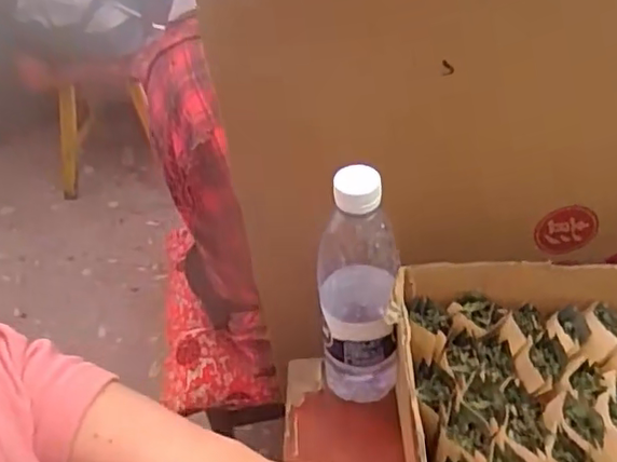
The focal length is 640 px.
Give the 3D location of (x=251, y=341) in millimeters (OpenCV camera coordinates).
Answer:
(-93, 182, 1051)

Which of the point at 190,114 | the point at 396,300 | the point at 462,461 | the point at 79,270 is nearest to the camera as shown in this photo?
the point at 462,461

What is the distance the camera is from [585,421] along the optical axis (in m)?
0.428

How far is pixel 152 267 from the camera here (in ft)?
6.466

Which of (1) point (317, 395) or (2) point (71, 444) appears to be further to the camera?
(1) point (317, 395)

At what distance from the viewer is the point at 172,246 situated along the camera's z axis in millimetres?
1423

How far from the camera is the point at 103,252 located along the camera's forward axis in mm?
2116

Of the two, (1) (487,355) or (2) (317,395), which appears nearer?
(1) (487,355)

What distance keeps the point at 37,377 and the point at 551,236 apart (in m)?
0.434

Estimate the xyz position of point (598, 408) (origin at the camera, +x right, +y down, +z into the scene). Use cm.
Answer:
(19.5, 12.0, 43.1)

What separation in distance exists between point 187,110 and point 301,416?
389 mm

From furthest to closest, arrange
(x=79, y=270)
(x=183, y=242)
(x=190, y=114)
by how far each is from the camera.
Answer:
(x=79, y=270) > (x=183, y=242) > (x=190, y=114)

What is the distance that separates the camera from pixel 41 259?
6.926 feet

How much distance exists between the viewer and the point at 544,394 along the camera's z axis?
1.454 ft

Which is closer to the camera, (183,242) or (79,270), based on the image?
(183,242)

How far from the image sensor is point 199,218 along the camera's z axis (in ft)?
2.842

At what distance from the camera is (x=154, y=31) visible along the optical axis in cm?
197.6

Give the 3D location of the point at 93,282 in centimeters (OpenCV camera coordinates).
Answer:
(-66.8, 15.9, 198.4)

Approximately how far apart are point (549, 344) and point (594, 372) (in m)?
0.035

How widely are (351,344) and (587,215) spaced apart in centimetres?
23.8

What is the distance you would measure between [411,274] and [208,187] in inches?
15.30

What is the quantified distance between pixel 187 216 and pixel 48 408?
1.938 ft

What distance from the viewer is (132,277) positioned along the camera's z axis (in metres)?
1.969
